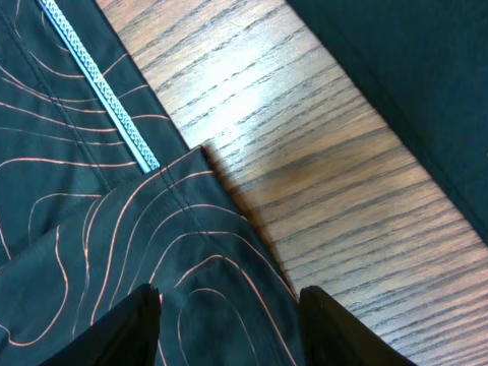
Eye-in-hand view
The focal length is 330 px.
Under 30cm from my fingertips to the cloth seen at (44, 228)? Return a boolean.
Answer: true
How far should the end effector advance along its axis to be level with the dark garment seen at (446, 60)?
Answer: About 57mm along the axis.
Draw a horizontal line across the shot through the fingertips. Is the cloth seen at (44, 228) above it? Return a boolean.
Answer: True.
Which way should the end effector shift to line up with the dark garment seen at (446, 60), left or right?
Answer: I'd say right.
